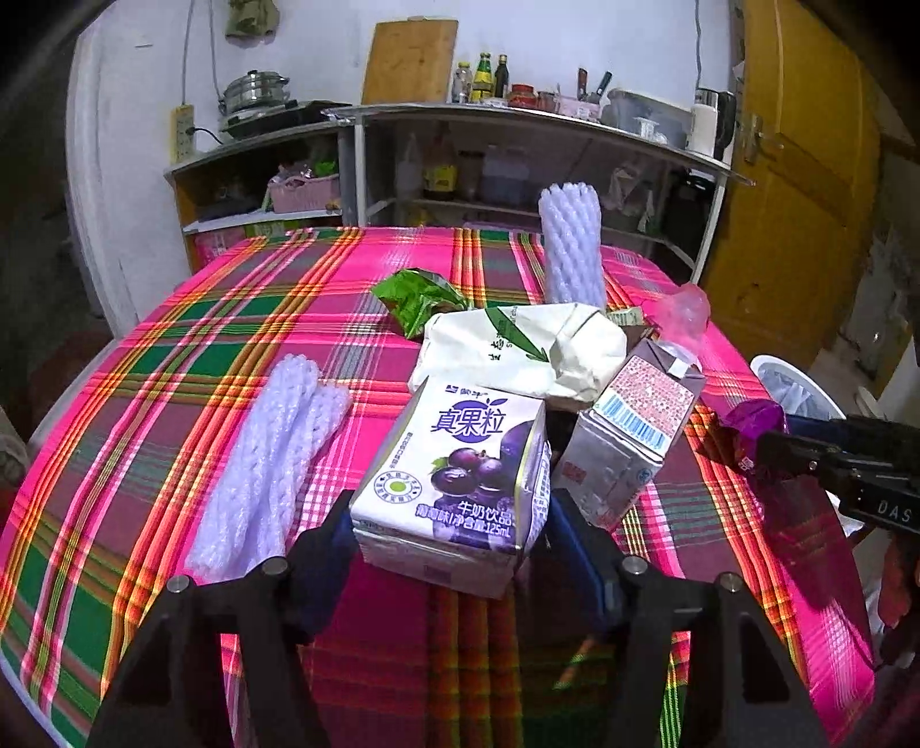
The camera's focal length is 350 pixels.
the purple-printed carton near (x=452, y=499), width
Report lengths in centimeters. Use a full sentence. The span of the purple-printed carton near (x=452, y=499) from edge to edge is 5.8 centimeters.
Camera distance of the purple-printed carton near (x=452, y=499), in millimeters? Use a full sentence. The camera sees the purple-printed carton near (x=452, y=499) at a depth of 103 millimeters.
